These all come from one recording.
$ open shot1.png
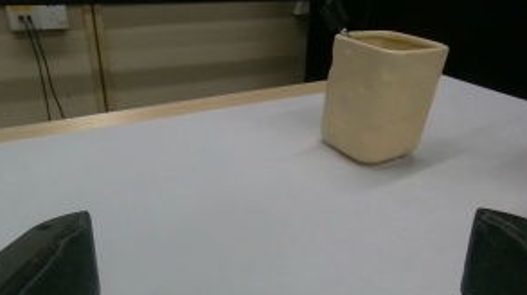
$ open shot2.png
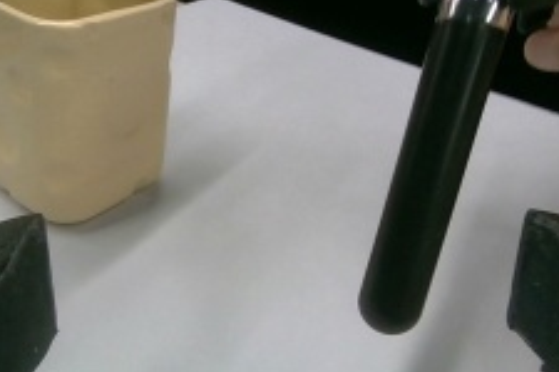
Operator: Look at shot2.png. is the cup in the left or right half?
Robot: Left.
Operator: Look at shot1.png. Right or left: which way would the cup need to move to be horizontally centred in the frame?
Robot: Left.
